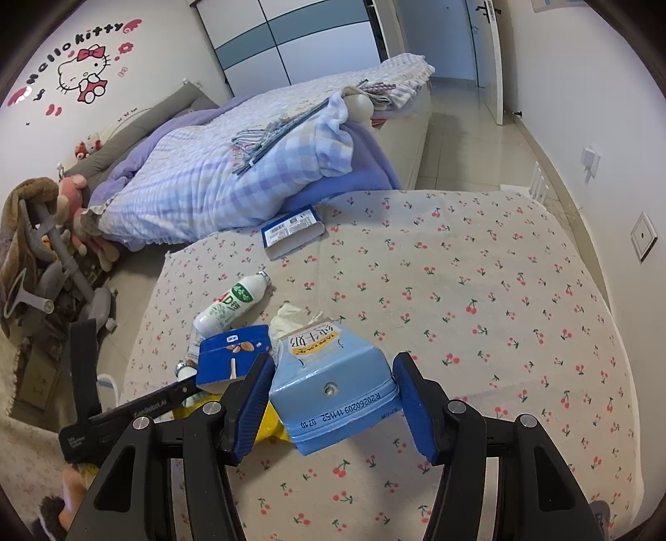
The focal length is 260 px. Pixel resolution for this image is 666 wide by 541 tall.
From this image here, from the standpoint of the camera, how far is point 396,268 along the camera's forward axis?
1.017ft

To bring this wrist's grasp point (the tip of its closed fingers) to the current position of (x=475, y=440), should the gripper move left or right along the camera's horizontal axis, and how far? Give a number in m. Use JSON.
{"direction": "right", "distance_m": 0.038}

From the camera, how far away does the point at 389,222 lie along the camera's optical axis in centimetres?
35.7

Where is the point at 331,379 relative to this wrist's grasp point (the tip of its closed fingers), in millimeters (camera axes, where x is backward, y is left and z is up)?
(40, 3, 5)

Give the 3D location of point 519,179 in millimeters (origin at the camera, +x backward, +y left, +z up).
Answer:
(-882, -856, 529)

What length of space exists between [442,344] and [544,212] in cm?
31.0

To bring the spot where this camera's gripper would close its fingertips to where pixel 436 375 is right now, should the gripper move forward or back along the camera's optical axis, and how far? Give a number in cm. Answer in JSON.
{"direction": "forward", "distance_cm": 9.5}

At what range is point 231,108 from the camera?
1.374 metres

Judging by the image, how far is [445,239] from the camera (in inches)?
12.51

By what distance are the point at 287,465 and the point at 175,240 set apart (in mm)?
739

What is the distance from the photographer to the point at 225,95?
191.5 cm

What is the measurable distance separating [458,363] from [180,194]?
26.87 inches

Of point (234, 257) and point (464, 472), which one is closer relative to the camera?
point (464, 472)

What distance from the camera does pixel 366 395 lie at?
0.298 ft

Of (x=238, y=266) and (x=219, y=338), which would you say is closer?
(x=219, y=338)

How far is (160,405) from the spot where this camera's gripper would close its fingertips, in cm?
15.0

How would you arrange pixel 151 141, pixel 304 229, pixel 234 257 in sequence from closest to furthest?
1. pixel 304 229
2. pixel 234 257
3. pixel 151 141

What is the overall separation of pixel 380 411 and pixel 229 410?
2.29 inches

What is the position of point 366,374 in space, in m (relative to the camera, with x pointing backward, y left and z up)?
(-0.092, -0.011, -0.030)

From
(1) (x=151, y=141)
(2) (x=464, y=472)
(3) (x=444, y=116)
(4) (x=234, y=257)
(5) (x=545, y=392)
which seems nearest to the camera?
(2) (x=464, y=472)

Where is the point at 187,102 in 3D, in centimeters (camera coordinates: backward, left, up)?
(-146.9, 125.9, 162.6)

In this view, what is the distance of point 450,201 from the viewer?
34.6 centimetres

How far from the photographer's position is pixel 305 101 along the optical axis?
46.2cm

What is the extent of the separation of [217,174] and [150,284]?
0.893 meters

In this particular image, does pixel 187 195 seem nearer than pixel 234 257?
No

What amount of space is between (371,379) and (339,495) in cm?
17.1

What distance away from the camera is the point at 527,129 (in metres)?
1.032
